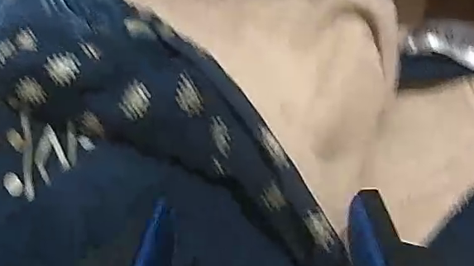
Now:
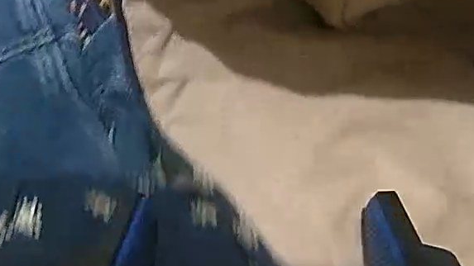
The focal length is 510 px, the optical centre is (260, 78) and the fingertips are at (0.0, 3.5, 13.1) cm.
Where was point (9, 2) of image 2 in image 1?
out of view
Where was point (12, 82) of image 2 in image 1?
[22, 12]
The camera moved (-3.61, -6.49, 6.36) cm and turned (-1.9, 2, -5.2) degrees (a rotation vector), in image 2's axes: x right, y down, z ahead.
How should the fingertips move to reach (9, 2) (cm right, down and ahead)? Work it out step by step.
Same point in image 1: out of view, so can't triangulate
Depth by eye ≈ 25.1 cm
Right of the camera ≈ -13.6 cm
Down from the camera ≈ -4.1 cm
From the fingertips = (right, down, depth) − fingertips = (-13.6, -4.1, 25.1) − (0.0, 3.5, 13.1) = (-13.6, -7.6, 12.0) cm
Between the fingers? no
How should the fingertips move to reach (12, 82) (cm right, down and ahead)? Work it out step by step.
Same point in image 1: (22, 12)
Lens distortion: too large to triangulate
Depth by eye ≈ 21.7 cm
Right of the camera ≈ -11.5 cm
Down from the camera ≈ 0.2 cm
From the fingertips = (right, down, depth) − fingertips = (-11.5, 0.2, 21.7) − (0.0, 3.5, 13.1) = (-11.5, -3.3, 8.6) cm
Between the fingers? no
